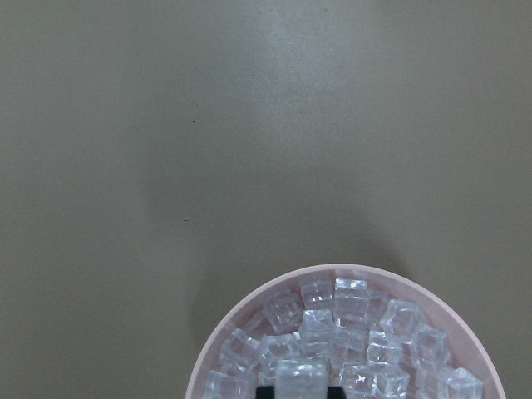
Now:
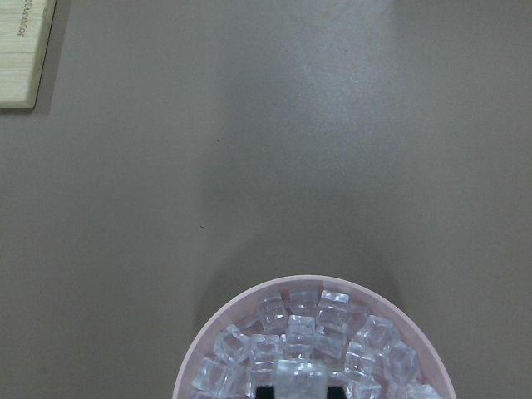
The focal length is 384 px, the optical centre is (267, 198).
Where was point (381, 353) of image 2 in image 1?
[409, 340]
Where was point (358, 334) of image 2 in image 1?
[381, 322]
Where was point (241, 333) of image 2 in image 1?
[249, 337]
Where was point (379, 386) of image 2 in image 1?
[407, 376]
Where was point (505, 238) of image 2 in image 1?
[513, 200]
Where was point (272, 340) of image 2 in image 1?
[284, 340]
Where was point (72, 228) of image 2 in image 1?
[33, 237]
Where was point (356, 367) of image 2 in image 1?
[379, 358]
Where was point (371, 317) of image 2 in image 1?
[392, 302]
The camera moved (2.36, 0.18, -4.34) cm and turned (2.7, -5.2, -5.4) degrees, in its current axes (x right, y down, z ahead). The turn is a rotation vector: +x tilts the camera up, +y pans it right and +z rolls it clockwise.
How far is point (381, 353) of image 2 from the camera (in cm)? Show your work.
Match in image 1: (409, 340)
Lens distortion: small
Corrected for the turn = (409, 340) rotated by (-2.7, 5.2, 5.4) degrees = (437, 382)
Parallax in x = 437 - 381 = 56 px
Pixels from centre = 437 - 267 = 170 px
Depth = (focal length * move right - pixels from centre * move ahead) / parallax = (384 * 2.36 - 170 * (-4.34)) / 56 = (906.24 - (-737.8)) / 56 = 1644.04 / 56 = 29.4 cm
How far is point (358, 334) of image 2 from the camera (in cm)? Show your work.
Match in image 1: (381, 322)
Lens distortion: small
Corrected for the turn = (381, 322) rotated by (-2.7, 5.2, 5.4) degrees = (409, 359)
Parallax in x = 409 - 358 = 51 px
Pixels from centre = 409 - 267 = 142 px
Depth = (focal length * move right - pixels from centre * move ahead) / parallax = (384 * 2.36 - 142 * (-4.34)) / 51 = (906.24 - (-616.28)) / 51 = 1522.52 / 51 = 29.9 cm
